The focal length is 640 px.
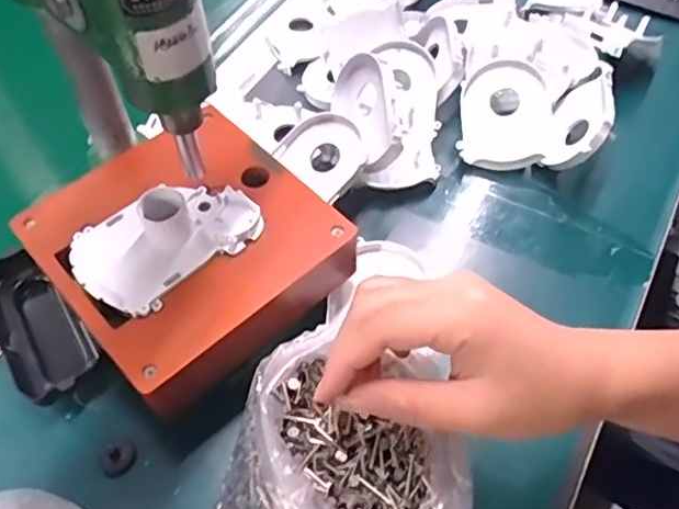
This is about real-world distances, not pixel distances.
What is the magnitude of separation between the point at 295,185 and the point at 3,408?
0.748ft

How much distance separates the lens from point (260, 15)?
662mm

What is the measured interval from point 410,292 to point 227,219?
15.2cm

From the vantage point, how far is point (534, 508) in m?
0.360

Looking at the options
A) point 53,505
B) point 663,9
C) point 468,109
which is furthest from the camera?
point 663,9

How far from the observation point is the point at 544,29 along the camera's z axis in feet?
1.771

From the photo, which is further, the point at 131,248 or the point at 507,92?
the point at 507,92

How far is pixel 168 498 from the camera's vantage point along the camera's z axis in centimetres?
36.3

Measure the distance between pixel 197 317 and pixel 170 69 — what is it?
13.7cm

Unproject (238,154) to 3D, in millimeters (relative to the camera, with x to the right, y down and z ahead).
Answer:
(-64, -64, 407)

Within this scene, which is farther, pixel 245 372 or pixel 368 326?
pixel 245 372

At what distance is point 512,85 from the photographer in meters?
0.492

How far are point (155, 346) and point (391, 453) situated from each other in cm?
13.7

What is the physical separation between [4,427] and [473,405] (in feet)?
0.965

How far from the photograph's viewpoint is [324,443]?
298 millimetres

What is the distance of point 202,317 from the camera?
13.96 inches

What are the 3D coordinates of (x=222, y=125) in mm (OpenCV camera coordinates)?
(-77, -85, 424)

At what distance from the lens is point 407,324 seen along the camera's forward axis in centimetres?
25.4

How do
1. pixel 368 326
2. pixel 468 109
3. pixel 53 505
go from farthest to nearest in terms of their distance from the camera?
pixel 468 109 > pixel 53 505 > pixel 368 326

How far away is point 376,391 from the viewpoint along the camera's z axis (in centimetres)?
26.6

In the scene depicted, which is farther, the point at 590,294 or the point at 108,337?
the point at 590,294

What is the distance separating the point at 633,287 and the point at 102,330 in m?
0.339

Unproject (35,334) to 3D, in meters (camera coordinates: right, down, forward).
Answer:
(-0.194, 0.051, 0.412)
